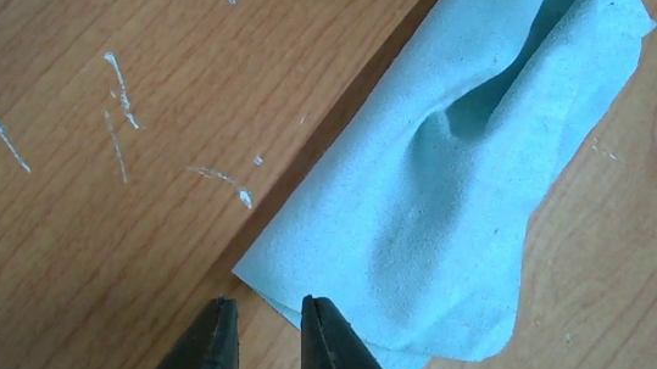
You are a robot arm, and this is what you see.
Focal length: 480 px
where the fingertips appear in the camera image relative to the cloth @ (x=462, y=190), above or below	below
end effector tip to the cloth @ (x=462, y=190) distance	5.9cm
